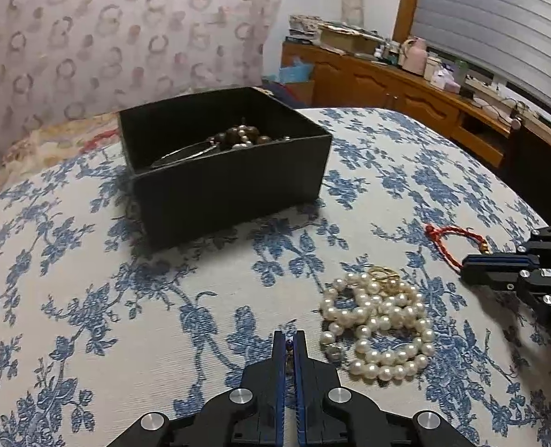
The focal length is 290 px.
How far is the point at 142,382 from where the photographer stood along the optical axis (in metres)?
0.11

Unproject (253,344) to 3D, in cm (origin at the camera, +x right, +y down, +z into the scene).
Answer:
(-1.1, 5.8, 12.9)

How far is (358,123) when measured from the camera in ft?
1.20

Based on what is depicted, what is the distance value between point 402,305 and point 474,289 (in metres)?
0.07

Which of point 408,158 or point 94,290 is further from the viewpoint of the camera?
point 408,158

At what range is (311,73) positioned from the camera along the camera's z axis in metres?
1.81

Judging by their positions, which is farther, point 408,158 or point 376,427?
point 408,158

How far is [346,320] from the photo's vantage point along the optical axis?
0.13 meters

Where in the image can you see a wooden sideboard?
(429, 93)

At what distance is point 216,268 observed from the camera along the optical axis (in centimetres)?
16.3

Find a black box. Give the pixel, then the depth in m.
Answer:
(220, 185), 0.162 m

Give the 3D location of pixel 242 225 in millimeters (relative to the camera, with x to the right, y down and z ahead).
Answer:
(-22, 1, 192)

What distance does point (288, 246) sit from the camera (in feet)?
0.59

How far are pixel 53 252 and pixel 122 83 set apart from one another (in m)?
1.96

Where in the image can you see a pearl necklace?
[378,329]

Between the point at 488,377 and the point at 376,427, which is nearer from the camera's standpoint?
the point at 376,427

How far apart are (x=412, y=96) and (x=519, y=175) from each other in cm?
85.0

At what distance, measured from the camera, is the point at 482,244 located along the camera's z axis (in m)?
0.20

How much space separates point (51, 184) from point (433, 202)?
37.4cm

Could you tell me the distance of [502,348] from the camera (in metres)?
0.13

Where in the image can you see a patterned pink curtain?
[104, 33]
